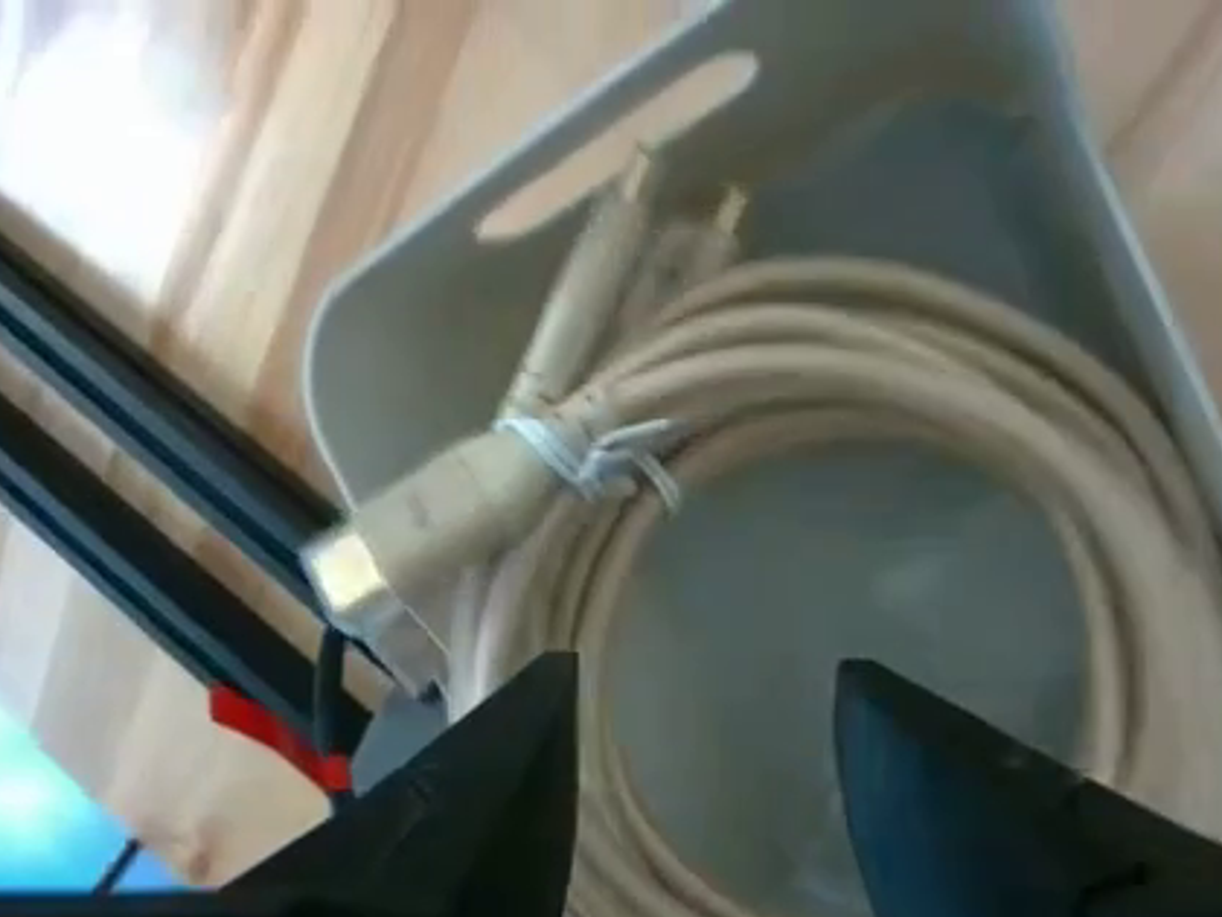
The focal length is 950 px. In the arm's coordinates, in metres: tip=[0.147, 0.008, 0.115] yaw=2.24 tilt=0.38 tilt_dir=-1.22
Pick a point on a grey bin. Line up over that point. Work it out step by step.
Grey bin: at (1168, 379)
Where the gripper would land: (859, 491)
Error right in the picture ≈ 0.061 m
Error up in the picture ≈ 0.029 m
Picture right, in the arm's axes = (cos(yaw), sin(yaw)) = (cos(2.24), sin(2.24)) = (-0.620, 0.784)
Picture up, in the arm's axes = (-sin(yaw), cos(yaw)) = (-0.784, -0.620)
Move = error right × picture right + error up × picture up = 0.061 × (-0.620, 0.784) + 0.029 × (-0.784, -0.620) = (-0.061, 0.030) m
Target = tip + move = (0.147, 0.008) + (-0.061, 0.030) = (0.086, 0.038) m
Length of the move = √((-0.061)² + 0.030²) = 0.068 m
Lined up already (within 0.02 m)? 0.068 ≥ 0.02, so no
